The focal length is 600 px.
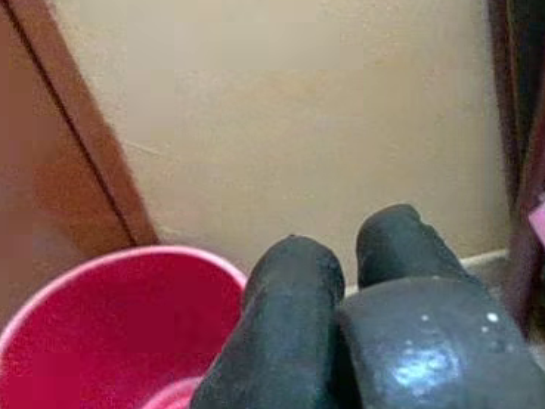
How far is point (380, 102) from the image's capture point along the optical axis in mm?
691

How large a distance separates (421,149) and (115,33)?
37.6 centimetres

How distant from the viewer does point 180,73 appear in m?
0.642

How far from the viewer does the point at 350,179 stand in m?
0.768

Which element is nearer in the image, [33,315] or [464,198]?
[33,315]

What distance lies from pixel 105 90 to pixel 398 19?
309 millimetres

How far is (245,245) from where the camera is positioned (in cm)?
83.4

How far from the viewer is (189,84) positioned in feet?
2.140

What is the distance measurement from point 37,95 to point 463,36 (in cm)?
44.5

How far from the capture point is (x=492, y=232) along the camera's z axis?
868 mm

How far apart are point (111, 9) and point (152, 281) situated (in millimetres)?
343

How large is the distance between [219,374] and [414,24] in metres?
0.617

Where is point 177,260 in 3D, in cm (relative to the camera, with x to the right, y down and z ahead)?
(-11.6, 7.0, 76.4)

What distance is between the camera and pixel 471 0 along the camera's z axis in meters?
0.616

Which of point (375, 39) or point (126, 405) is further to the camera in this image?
point (126, 405)

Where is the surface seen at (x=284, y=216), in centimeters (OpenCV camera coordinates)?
(1.6, 1.5, 80.1)

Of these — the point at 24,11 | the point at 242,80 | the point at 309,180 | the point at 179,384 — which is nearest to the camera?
the point at 24,11

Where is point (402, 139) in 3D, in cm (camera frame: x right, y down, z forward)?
(15.7, -7.9, 73.2)

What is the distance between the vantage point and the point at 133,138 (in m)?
0.691

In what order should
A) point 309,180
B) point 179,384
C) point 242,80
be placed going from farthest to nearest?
1. point 179,384
2. point 309,180
3. point 242,80

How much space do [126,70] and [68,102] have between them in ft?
0.236

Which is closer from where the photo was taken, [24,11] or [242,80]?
[24,11]

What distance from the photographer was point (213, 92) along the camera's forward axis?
2.167 ft
